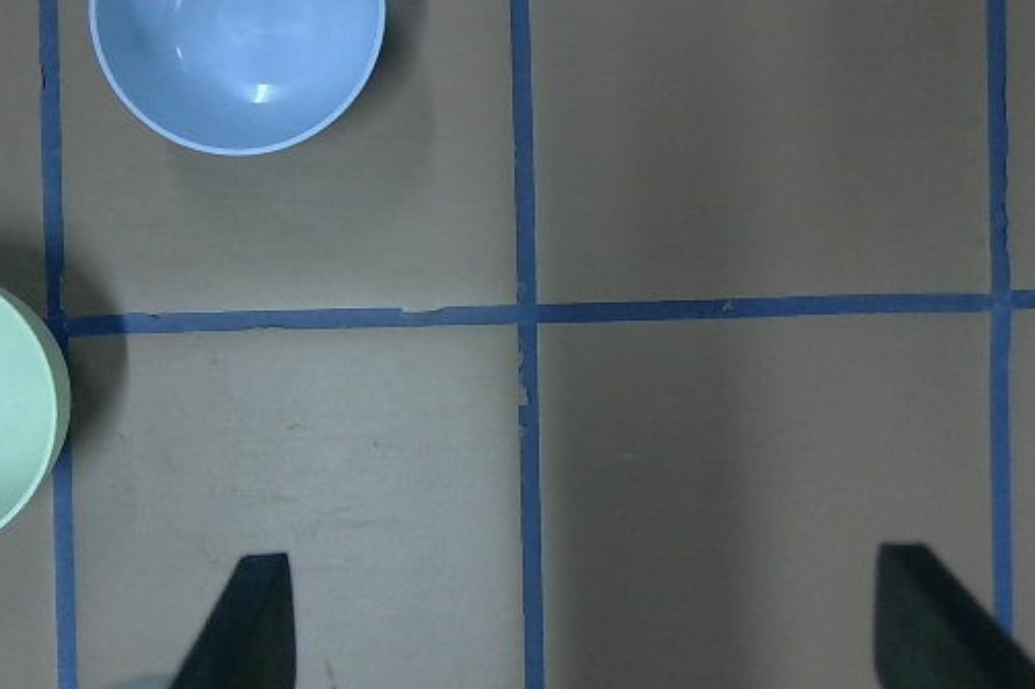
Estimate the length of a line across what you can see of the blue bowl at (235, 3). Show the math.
Real size ≈ 13.5 cm
Edges: (89, 8), (383, 8)
Apparent size = 383 - 89 = 294 px
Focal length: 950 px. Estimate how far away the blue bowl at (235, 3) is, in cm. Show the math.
Depth = focal length × real size / apparent size = 950 × 13.5 / 294 = 43.6 cm
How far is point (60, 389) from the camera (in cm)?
45.5
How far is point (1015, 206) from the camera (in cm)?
48.5
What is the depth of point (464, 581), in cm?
48.9
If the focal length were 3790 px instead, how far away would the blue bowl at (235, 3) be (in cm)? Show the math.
Depth = focal length × real size / apparent size = 3790 × 13.5 / 294 = 174.0 cm
